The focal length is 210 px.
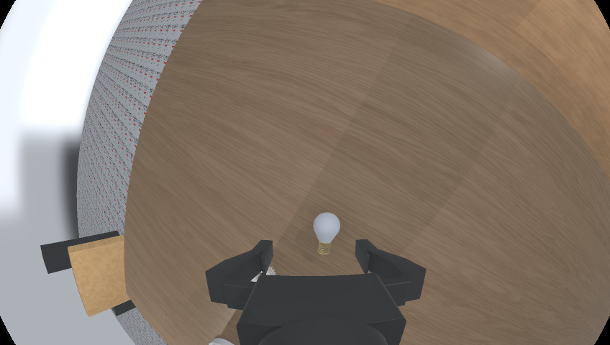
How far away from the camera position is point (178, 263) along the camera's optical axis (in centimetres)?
31.9

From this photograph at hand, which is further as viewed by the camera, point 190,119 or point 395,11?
point 190,119

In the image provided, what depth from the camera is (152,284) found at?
36.3 centimetres

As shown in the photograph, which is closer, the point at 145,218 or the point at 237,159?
the point at 237,159

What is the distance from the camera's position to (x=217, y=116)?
278mm

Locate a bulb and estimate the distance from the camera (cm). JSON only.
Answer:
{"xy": [326, 231], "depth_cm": 20.3}

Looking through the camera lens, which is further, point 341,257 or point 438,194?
point 341,257

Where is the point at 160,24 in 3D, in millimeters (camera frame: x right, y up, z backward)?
(-1475, 1512, -1388)

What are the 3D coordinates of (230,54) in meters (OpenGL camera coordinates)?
(-0.114, 0.181, -0.272)

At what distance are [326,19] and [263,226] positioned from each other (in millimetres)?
284

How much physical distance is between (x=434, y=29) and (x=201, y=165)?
0.374 metres

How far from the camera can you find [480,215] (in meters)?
0.175

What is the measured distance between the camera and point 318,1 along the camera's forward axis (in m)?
0.228

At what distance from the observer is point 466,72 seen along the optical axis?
17.5cm

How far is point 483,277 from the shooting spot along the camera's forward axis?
16.9 centimetres

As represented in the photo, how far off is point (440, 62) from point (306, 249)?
0.275m

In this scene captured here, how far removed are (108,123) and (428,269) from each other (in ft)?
9.942

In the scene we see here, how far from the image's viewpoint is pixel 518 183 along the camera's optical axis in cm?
15.6
